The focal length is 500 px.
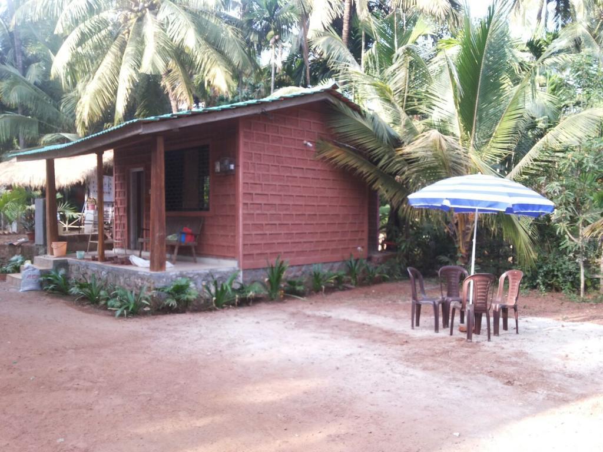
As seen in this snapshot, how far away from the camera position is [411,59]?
10.7 m

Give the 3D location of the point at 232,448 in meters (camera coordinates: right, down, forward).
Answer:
(-0.45, 1.43, 3.21)

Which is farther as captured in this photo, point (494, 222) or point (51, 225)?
point (51, 225)

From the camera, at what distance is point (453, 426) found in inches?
139

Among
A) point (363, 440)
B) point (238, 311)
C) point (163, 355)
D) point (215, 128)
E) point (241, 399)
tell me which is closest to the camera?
point (363, 440)

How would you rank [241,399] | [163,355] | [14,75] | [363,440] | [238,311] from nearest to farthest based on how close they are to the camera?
[363,440]
[241,399]
[163,355]
[238,311]
[14,75]

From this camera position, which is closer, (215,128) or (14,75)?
(215,128)

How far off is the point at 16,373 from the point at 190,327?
91.5 inches

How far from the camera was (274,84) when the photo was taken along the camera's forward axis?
23469 millimetres

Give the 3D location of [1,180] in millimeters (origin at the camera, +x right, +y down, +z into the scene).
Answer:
(-7951, -1194, 13211)

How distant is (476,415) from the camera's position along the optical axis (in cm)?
374

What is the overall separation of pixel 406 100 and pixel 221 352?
25.2 feet

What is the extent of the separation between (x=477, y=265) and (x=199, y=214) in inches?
237

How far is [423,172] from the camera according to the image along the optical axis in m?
9.46

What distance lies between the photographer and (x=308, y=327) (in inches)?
268

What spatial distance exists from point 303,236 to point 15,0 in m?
23.8

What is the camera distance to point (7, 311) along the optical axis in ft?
25.3

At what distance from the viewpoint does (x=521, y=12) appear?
22875 millimetres

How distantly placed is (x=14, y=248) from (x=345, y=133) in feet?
29.6

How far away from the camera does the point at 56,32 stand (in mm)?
15633

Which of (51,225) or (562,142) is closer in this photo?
(562,142)

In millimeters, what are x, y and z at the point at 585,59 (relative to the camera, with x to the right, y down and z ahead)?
(5094, -2983, 8938)

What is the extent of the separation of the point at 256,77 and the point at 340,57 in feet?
15.8
